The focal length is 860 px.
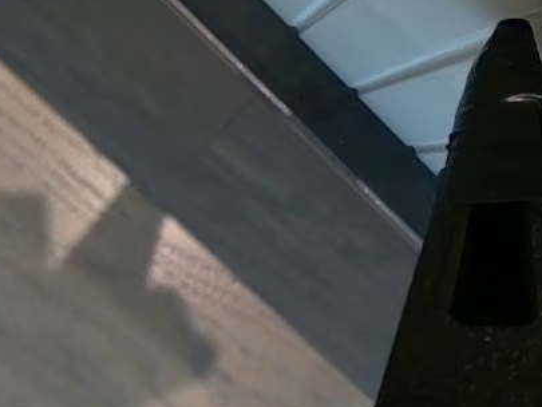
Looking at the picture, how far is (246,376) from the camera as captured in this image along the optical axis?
48.1cm

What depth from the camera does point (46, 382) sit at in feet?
1.530

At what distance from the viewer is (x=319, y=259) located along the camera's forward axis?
1.590ft

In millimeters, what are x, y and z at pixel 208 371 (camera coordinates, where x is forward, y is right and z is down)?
(478, -29, 86)

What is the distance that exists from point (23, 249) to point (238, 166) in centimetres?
11.1

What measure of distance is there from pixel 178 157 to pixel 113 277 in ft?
0.224

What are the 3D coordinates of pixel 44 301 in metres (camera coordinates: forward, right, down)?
(0.465, -0.107, 0.046)

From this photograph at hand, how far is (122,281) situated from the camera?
470mm

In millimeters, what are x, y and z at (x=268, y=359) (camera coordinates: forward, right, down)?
(482, 1, 82)

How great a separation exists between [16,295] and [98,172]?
0.228ft

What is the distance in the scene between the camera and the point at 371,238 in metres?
0.489

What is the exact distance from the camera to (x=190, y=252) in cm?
47.4

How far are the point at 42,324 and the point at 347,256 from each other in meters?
0.155

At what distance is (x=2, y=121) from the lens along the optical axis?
45.9 centimetres

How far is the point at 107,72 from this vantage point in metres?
0.466

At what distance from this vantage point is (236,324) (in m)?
0.479
